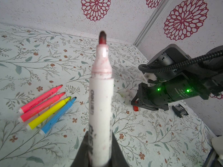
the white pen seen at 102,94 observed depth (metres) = 0.05
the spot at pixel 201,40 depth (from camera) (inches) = 23
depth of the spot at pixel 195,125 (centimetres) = 50
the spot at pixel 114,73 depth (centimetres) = 46
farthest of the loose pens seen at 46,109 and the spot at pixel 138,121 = spot at pixel 138,121
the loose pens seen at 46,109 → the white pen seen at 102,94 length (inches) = 10
